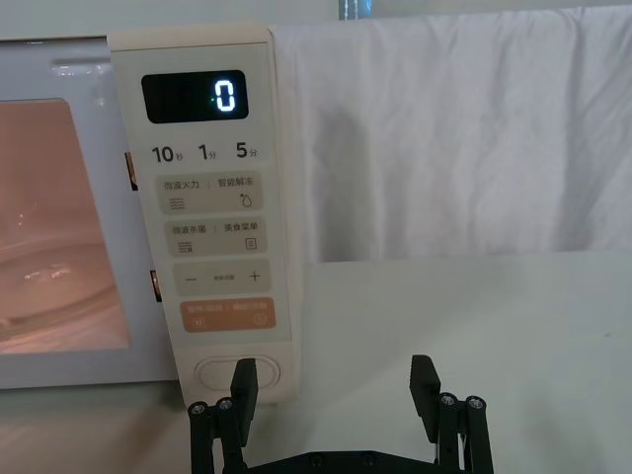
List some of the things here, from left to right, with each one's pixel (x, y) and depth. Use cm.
- white microwave oven: [147, 227]; 22.3 cm
- white cloth curtain: [503, 132]; 54.2 cm

